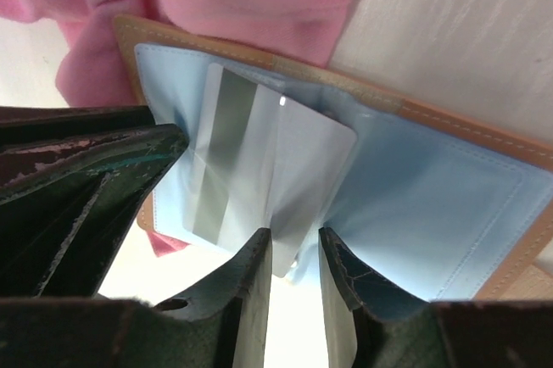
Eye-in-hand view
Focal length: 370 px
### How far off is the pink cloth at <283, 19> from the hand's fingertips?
8.0 cm

